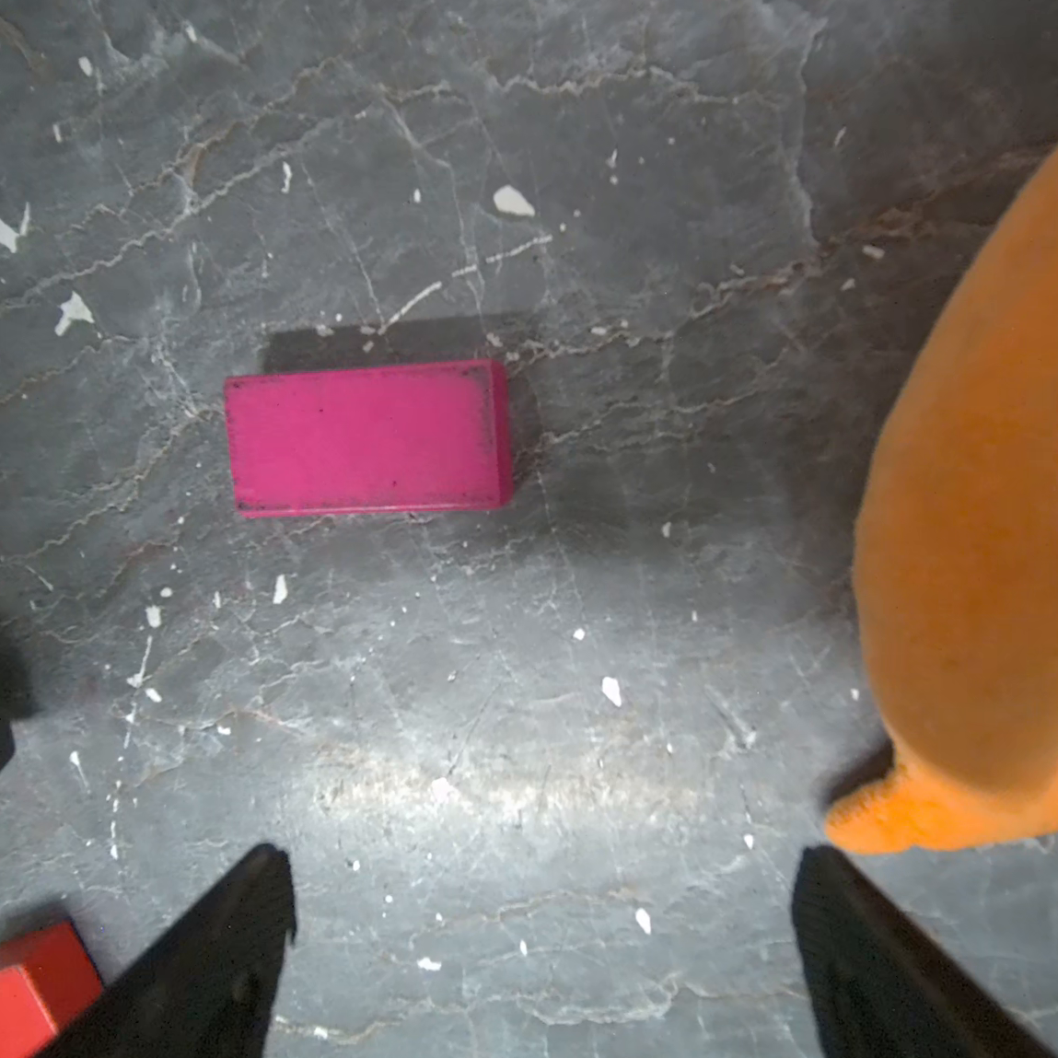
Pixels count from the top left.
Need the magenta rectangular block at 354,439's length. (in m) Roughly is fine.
About 0.06m
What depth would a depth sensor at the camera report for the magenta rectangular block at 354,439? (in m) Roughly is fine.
About 0.13m
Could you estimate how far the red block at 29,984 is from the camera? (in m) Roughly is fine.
About 0.17m
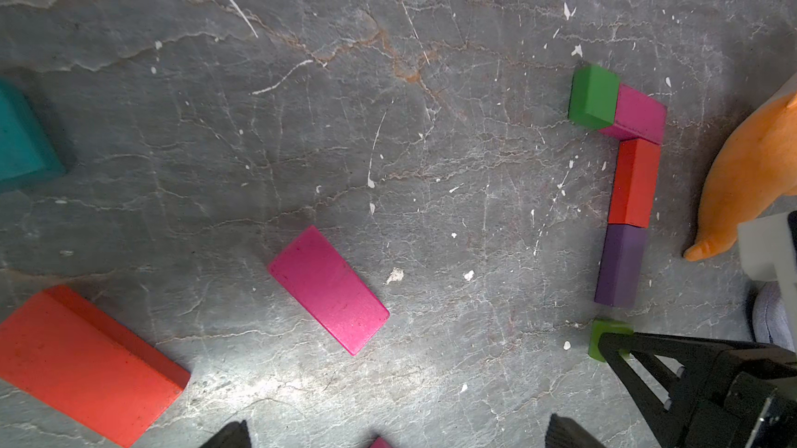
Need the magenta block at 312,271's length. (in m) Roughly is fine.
About 0.06m
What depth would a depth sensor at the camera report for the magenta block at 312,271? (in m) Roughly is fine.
About 0.15m
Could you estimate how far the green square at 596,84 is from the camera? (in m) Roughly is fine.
About 0.21m
